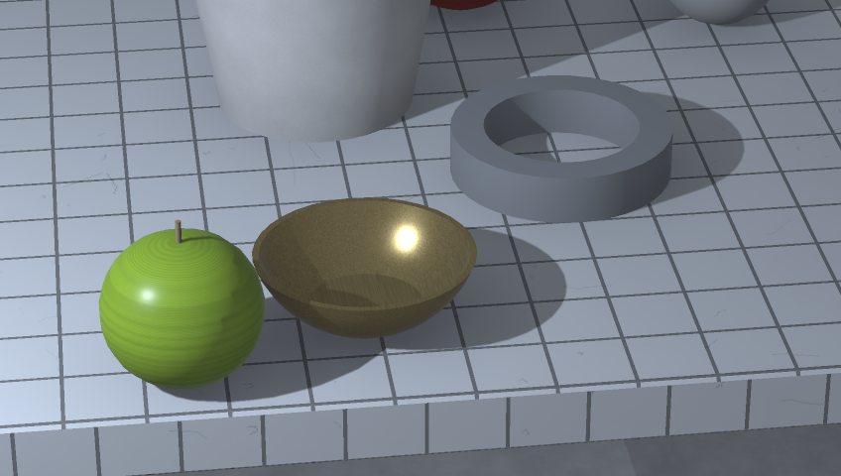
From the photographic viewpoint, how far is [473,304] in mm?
1302

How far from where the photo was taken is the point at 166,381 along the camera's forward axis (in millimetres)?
1220

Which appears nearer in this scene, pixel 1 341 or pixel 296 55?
pixel 1 341

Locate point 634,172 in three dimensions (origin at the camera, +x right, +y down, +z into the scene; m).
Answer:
(0.101, -0.031, 1.366)

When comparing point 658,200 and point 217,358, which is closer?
point 217,358

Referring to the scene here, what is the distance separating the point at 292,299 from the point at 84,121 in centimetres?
25.3

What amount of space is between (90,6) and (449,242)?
14.06 inches

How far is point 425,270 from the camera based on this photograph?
1.31 m

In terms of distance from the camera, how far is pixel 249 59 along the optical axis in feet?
4.65

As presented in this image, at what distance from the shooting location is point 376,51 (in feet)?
4.64

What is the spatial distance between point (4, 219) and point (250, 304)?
201mm

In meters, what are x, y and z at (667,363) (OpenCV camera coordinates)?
(0.108, 0.055, 1.259)

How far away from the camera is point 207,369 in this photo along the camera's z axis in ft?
3.99

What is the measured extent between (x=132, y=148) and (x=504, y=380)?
27.9 cm

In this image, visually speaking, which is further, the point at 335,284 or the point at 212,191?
the point at 212,191

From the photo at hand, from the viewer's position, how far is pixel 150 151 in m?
1.43

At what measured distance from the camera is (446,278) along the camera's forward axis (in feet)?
4.25

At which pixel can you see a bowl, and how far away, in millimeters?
[364, 264], 1320 millimeters
